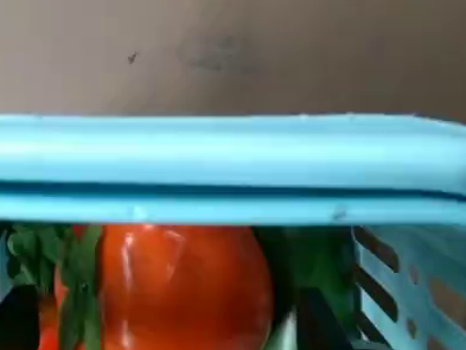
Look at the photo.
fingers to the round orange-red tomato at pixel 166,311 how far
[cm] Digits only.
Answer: 1.7
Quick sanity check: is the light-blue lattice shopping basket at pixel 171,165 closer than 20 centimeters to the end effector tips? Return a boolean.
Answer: true
